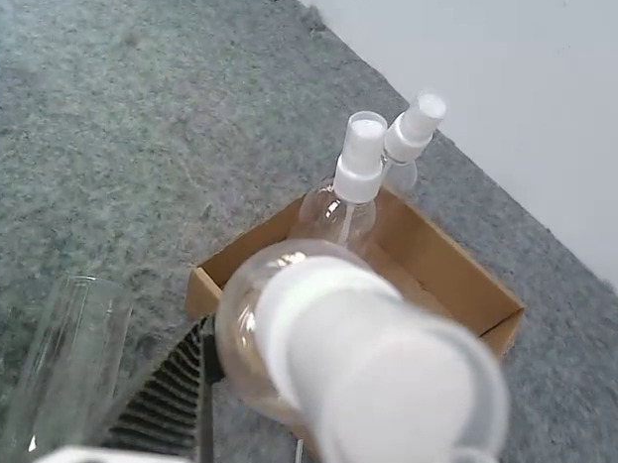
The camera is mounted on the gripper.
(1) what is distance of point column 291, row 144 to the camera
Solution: 0.39 meters
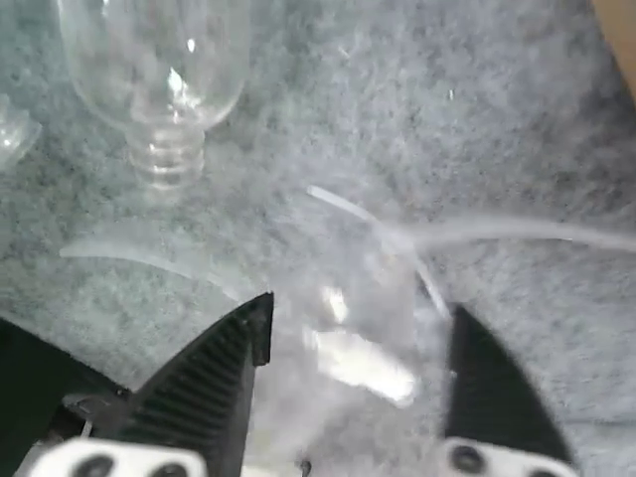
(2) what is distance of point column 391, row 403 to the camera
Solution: 0.22 meters
